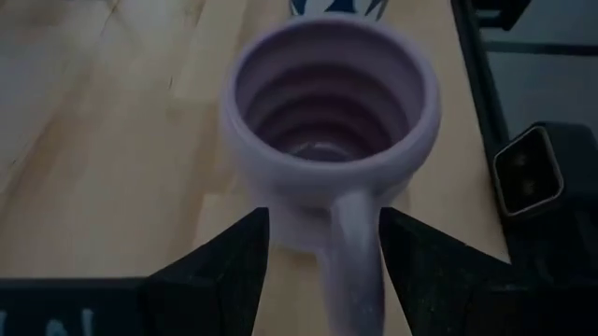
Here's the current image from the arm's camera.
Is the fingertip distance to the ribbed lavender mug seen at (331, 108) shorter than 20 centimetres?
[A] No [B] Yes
B
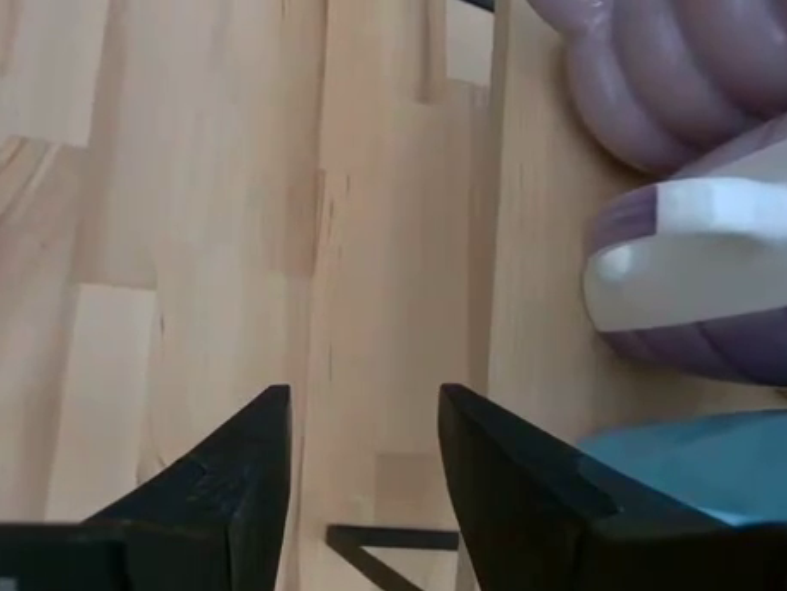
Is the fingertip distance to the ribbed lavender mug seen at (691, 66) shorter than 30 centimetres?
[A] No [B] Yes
B
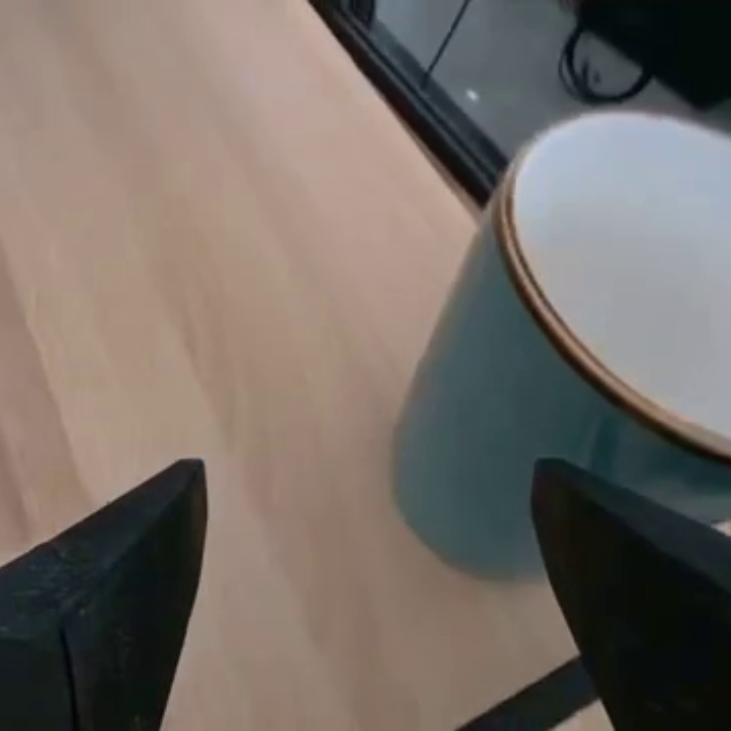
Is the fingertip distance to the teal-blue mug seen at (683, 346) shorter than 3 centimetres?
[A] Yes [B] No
B
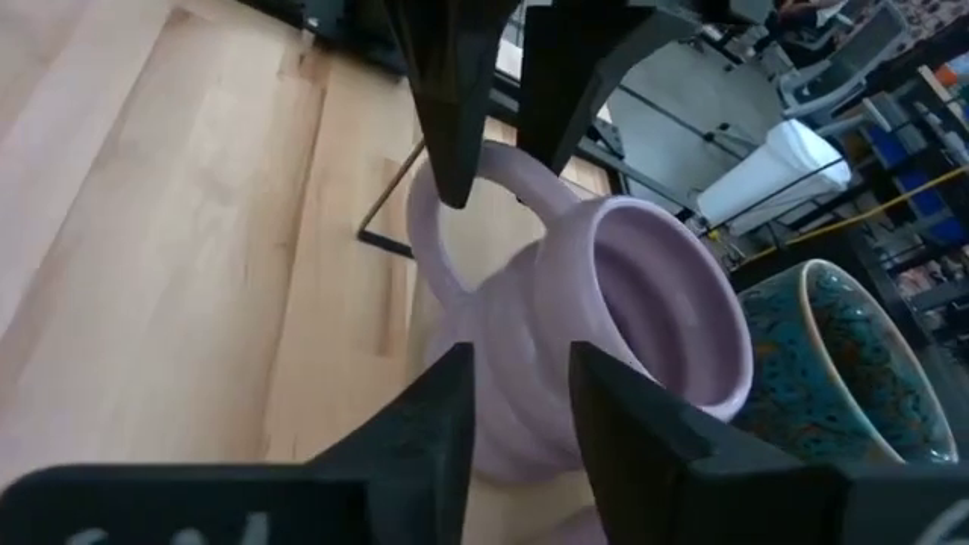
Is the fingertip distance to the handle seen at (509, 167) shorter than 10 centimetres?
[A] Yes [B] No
A
